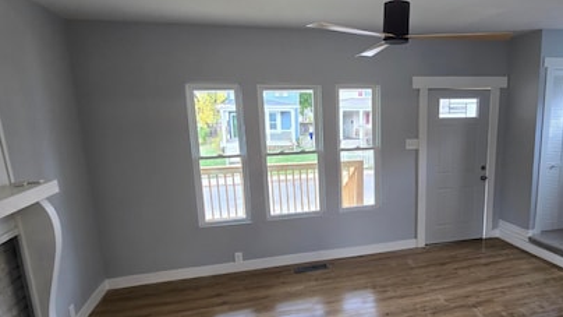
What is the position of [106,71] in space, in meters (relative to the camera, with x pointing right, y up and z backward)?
(-1.58, 0.78, -3.78)

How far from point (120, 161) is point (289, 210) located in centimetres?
177

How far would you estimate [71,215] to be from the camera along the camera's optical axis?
341cm

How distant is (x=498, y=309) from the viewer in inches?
114

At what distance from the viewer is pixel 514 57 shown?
4.23m

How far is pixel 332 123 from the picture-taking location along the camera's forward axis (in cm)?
411

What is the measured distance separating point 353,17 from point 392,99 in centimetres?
115

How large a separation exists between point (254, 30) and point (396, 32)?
2.09m

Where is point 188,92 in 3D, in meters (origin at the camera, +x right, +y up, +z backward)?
(-0.89, 0.64, -3.92)

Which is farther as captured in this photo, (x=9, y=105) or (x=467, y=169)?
(x=467, y=169)

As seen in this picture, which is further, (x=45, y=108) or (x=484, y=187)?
(x=484, y=187)

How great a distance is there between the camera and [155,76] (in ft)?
12.6

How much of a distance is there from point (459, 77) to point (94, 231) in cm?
432

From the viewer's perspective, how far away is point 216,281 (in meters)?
3.95

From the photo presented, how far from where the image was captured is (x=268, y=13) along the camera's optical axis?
132 inches

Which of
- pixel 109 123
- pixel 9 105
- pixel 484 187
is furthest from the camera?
pixel 484 187

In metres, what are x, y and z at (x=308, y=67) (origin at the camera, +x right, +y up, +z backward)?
(0.32, 0.96, -4.03)

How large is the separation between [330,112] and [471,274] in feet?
7.66

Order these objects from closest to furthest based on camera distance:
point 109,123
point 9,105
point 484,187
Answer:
point 9,105
point 109,123
point 484,187

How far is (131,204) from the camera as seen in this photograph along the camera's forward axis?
12.9 feet

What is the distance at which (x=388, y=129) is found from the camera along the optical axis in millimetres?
4231

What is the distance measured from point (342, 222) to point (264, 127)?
143cm
